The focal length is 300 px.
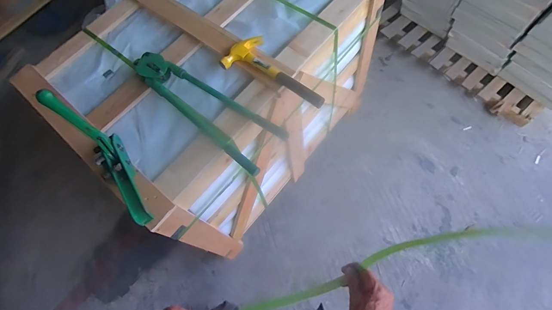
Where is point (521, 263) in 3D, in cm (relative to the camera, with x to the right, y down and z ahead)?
(109.1, 48.5, 132.1)

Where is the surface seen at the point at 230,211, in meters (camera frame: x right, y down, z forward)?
(-0.163, 0.202, 1.070)

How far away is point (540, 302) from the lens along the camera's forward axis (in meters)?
1.288

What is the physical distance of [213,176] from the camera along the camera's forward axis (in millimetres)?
824

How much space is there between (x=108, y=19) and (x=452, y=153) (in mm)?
1624

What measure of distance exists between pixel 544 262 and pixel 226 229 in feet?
4.686

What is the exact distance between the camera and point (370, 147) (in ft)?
5.268

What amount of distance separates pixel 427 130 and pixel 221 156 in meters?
1.268

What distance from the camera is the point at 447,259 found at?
132.2 centimetres

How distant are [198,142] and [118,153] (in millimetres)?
194

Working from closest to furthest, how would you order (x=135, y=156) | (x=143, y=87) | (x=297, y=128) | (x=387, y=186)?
(x=135, y=156) → (x=143, y=87) → (x=297, y=128) → (x=387, y=186)

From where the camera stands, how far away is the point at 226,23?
989 millimetres

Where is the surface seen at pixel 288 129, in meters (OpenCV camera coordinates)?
(0.045, -0.092, 1.065)

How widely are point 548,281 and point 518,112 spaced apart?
832 millimetres

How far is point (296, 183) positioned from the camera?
1539 mm

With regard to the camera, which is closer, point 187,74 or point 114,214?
point 187,74

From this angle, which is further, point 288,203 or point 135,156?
point 288,203

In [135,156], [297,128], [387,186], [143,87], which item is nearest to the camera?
[135,156]

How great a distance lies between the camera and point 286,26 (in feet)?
3.087

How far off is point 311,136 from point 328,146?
0.789ft

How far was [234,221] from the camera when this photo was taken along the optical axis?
45.60 inches

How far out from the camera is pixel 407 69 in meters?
1.798

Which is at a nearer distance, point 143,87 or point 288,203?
point 143,87
